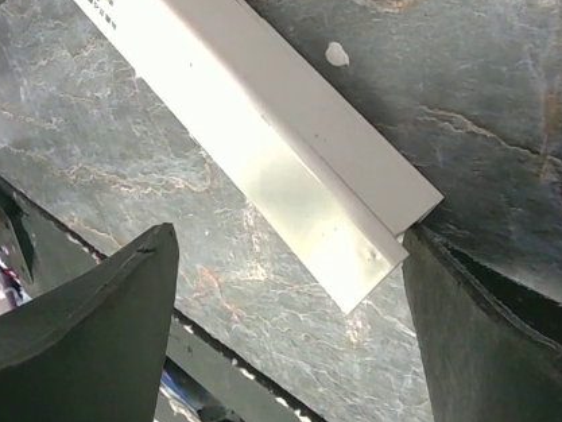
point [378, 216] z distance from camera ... 5.2 inches.
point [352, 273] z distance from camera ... 5.3 inches.
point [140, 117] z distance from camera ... 9.0 inches.
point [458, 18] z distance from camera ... 4.5 inches.
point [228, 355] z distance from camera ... 10.6 inches.
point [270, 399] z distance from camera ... 10.2 inches.
